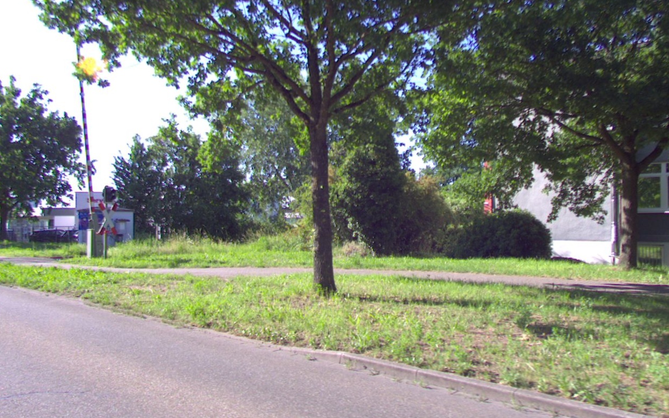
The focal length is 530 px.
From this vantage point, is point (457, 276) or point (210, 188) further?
point (210, 188)

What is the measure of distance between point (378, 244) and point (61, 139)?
33847 millimetres

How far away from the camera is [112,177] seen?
137 ft

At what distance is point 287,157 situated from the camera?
155 ft

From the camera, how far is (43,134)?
43893mm

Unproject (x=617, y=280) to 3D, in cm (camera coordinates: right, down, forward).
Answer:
(663, 163, 1255)

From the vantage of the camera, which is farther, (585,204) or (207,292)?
(585,204)

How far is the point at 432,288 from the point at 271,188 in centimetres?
3796

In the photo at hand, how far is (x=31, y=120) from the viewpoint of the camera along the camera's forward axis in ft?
144

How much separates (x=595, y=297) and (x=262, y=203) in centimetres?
4228

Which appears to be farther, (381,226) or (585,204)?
(381,226)

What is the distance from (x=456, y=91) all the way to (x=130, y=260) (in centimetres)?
1332

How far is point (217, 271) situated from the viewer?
1607 cm

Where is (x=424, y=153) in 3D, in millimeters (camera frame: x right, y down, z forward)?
(2674, -1596, 15808)

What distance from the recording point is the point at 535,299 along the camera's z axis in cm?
936

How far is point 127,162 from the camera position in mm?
42518

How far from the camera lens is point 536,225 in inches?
815

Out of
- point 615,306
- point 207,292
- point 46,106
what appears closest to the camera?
point 615,306

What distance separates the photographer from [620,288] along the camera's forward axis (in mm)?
10520

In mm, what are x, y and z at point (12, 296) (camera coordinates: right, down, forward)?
(-6615, 1749, 10941)

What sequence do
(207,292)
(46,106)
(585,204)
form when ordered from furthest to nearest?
(46,106)
(585,204)
(207,292)

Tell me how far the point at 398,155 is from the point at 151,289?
13.0m

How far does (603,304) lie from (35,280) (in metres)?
12.8
